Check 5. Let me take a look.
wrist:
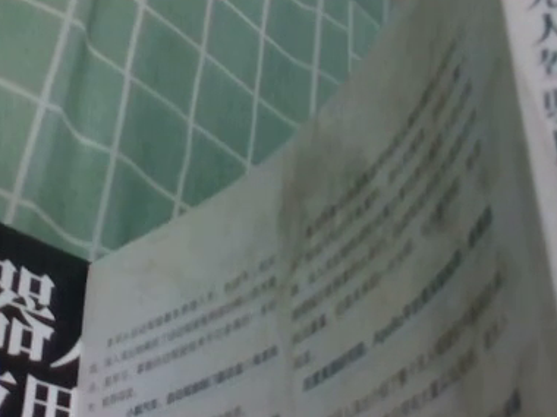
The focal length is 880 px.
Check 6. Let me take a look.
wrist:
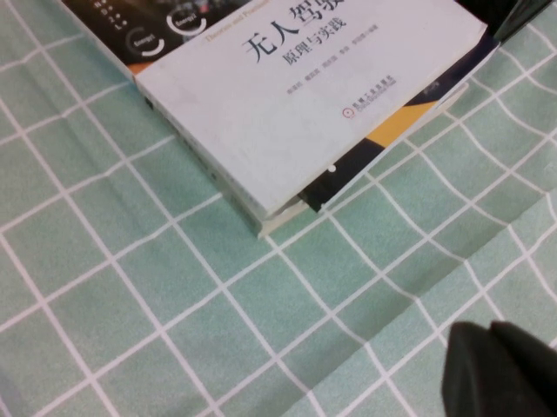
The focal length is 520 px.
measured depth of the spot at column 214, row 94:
28.5 centimeters.
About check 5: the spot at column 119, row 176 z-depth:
38.4 centimeters.
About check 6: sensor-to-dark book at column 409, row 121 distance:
30.8 centimeters.
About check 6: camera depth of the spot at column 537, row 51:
40.1 centimeters.
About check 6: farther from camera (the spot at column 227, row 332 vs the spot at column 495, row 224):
The spot at column 495, row 224.
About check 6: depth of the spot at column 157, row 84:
28.5 centimeters.
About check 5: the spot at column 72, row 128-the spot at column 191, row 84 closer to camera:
The spot at column 72, row 128.
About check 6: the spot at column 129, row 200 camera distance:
30.5 centimeters.
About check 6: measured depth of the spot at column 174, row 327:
27.9 centimeters.
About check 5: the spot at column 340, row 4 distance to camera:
61.0 centimeters.
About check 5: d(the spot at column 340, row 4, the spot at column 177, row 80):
20.2 centimeters.
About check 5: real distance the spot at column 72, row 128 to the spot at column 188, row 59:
10.3 centimeters.
